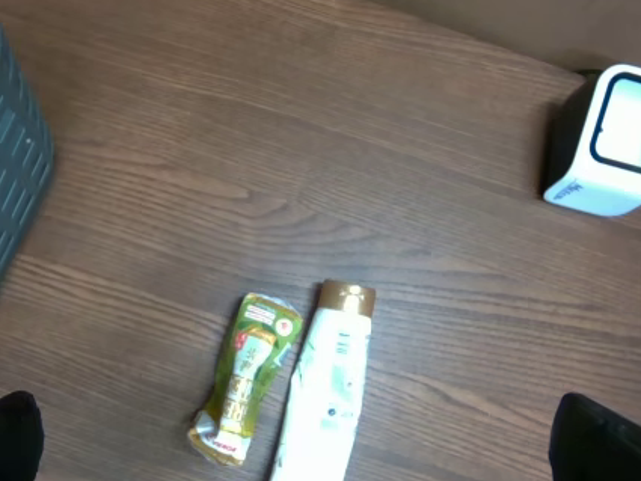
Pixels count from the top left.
<question>Looking at this photo, what's the depth of the white tube at (318, 412) in mm? Return JSON.</question>
<answer>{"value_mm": 404}</answer>
<question>Quick check: how far is point (376, 460) from the green packet at (246, 374) in mm? Return JSON.</question>
<answer>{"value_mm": 151}</answer>
<question>Which sits closer to the camera, the green packet at (246, 374) or point (287, 355), in this frame? Return JSON.</question>
<answer>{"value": "green packet at (246, 374)"}</answer>
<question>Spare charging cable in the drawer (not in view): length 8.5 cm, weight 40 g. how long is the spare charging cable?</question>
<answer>The spare charging cable is 8.5 cm long.</answer>
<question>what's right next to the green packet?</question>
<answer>A white tube with a gold cap is right next to the green packet.</answer>
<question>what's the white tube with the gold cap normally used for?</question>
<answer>It's normally used to hold and squeeze out a cream, lotion or similar product.</answer>
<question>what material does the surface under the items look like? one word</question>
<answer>Wood</answer>
